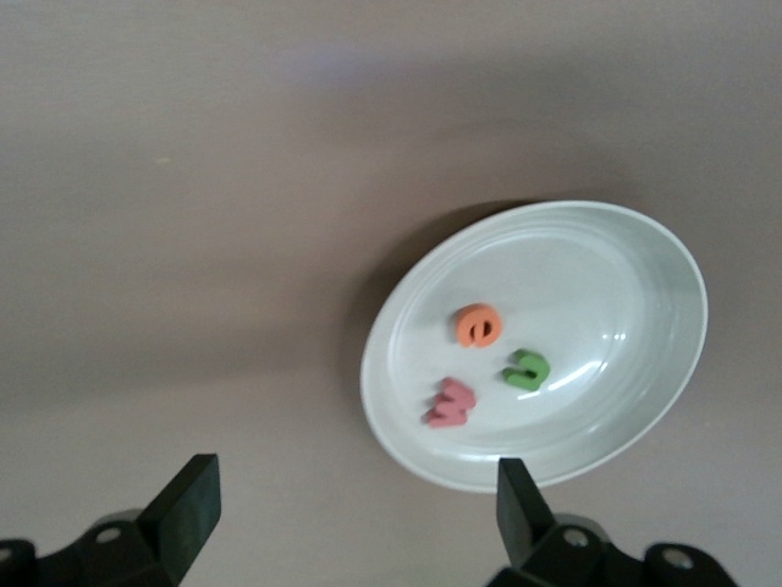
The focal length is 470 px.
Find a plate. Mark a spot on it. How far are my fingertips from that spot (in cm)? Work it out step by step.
Where the fingertips would meet: at (362, 467), depth ≈ 16.4 cm
Plate: at (593, 287), depth ≈ 26.7 cm
Forward = object depth − fingertip depth = 26.7 − 16.4 = 10.3 cm
Right of the fingertips ≈ 12.3 cm
Down from the fingertips ≈ -6.4 cm
Straight-line distance = √(forward² + right² + down²) = √(10.3² + 12.3² + (-6.4)²) = 17.3 cm
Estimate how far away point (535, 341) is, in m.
0.281
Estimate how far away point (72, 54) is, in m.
0.190
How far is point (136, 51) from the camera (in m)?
0.192
